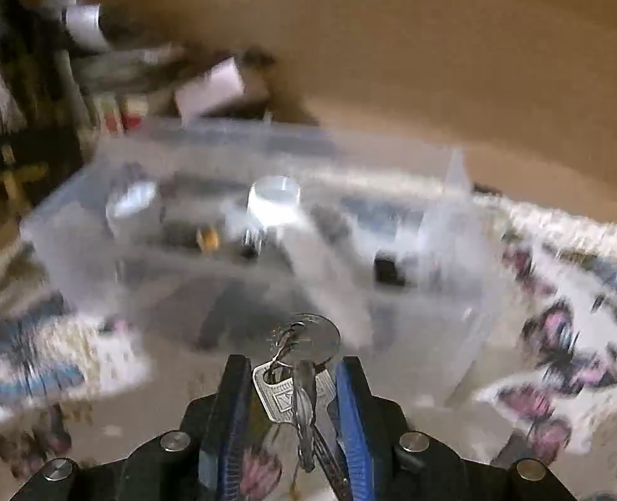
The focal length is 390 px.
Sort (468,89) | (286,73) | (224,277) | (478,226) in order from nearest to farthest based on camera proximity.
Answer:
1. (224,277)
2. (478,226)
3. (468,89)
4. (286,73)

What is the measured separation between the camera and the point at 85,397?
18.4cm

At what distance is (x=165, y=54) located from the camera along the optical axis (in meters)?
0.31

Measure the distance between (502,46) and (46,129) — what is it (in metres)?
0.37

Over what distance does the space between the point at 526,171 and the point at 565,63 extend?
5.06 inches

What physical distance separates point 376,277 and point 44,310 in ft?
0.78

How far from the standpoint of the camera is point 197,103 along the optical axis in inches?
13.54

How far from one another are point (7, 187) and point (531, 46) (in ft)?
1.89

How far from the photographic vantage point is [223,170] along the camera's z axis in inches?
13.63

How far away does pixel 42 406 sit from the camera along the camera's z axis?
0.18 metres

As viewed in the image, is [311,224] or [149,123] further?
[149,123]

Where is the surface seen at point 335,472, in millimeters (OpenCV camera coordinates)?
(9, 64, 99)

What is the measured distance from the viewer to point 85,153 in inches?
13.68

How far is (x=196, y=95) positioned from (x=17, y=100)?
0.565 feet

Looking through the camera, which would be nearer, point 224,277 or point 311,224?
point 224,277

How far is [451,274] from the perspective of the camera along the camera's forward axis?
0.750 ft

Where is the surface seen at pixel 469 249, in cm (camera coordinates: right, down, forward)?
(8.2, -0.1, 18.6)

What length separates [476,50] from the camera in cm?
31.2

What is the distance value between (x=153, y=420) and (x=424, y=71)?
0.37 meters

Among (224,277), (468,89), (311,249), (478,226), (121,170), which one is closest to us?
(224,277)

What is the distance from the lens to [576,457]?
0.514ft

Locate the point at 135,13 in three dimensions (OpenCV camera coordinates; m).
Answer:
(-0.199, -0.286, 0.366)

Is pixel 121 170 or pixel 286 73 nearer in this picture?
pixel 121 170
